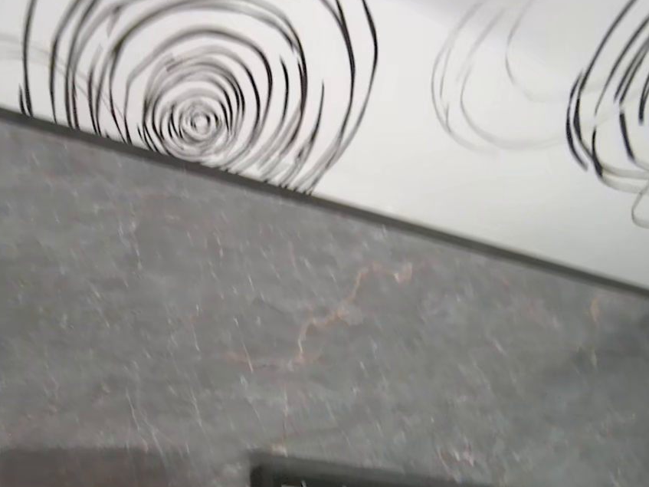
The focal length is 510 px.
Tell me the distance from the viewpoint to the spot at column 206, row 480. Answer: ~0.311 meters.
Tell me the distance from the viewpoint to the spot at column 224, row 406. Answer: ~0.350 meters.
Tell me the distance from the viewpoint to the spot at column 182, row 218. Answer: ~0.429 meters.
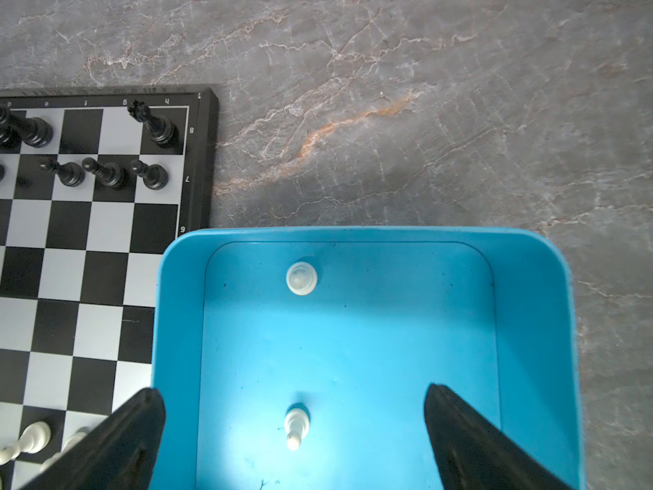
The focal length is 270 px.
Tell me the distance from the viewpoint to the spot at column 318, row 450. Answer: ~0.170 meters.
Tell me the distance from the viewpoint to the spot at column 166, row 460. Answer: ~0.133 meters.
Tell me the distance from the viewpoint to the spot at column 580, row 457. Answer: ~0.118 meters.
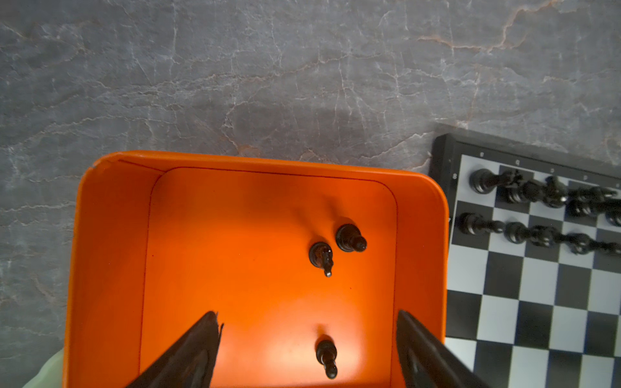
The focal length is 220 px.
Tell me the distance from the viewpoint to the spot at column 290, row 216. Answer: ~0.163 meters.
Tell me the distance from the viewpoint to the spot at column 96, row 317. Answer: ~0.111 meters.
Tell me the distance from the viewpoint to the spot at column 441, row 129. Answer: ~0.182 meters.
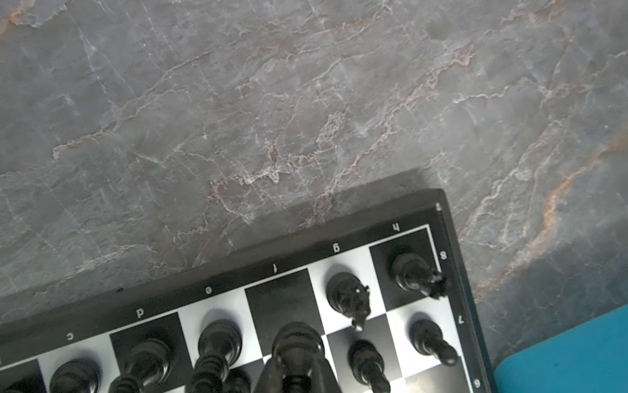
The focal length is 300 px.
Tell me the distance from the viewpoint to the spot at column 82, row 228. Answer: ~0.147 meters.
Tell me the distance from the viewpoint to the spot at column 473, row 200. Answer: ~0.177 meters.
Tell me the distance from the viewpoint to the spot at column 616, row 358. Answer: ~0.155 meters.
